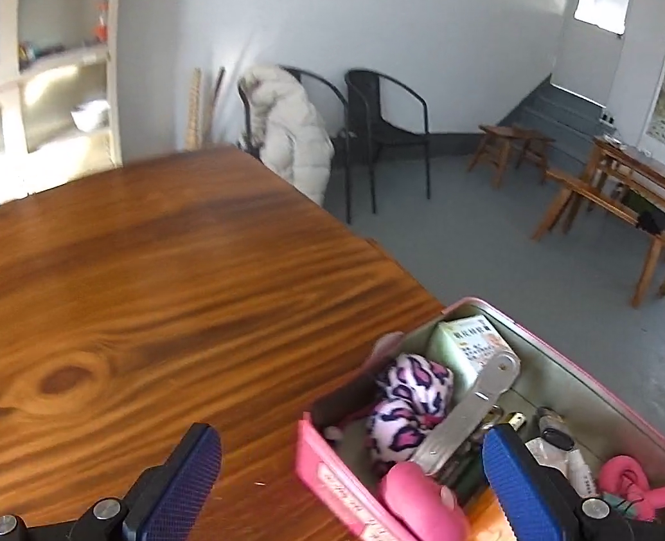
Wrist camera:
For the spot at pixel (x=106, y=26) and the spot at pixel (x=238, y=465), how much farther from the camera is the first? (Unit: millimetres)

It's 844mm deeper.

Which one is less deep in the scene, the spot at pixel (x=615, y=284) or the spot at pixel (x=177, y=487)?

Pretty sure it's the spot at pixel (x=177, y=487).

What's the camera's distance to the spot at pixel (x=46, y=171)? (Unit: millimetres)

It's about 1196mm away.

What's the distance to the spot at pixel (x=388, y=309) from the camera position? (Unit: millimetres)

I'd estimate 366mm.

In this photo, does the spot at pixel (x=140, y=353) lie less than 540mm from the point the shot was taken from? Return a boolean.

true

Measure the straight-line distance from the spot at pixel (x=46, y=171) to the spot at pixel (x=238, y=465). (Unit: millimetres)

1513mm or so.

